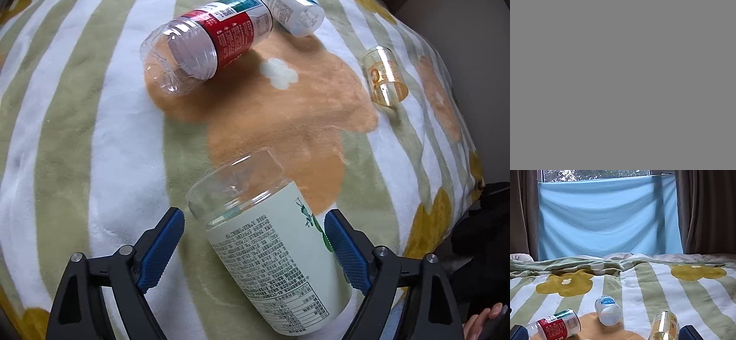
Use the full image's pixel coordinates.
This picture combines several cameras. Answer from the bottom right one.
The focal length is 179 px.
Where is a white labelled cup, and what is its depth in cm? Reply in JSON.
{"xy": [608, 310], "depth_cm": 43.9}
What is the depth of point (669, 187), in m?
1.133
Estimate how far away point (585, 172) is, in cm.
118.5
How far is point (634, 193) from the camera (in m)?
1.177
